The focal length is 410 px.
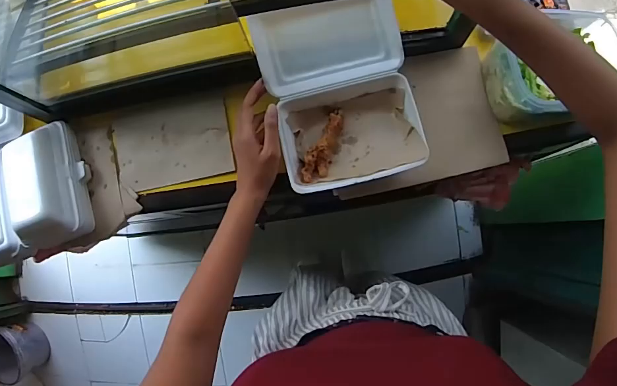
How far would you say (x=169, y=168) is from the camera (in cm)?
56.3

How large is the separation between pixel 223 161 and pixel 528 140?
511 millimetres

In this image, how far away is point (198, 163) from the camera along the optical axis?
56.0 centimetres

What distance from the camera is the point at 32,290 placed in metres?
1.448

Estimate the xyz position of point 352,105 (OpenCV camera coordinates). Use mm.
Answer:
(62, -122, 559)

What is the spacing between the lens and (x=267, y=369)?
286 mm

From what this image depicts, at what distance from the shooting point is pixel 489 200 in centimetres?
78.2

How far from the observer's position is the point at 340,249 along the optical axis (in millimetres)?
1401

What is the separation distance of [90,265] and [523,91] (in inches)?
60.95

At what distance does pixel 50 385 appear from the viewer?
1401 mm

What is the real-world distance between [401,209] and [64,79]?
1.074 meters

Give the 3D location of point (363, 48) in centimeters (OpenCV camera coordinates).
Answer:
(7.9, -19.5, 52.9)

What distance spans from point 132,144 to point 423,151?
0.421 metres

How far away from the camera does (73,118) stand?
573mm

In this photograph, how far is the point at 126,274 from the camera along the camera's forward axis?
1.441m

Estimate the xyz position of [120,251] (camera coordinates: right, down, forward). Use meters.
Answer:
(-0.711, 0.241, 1.429)
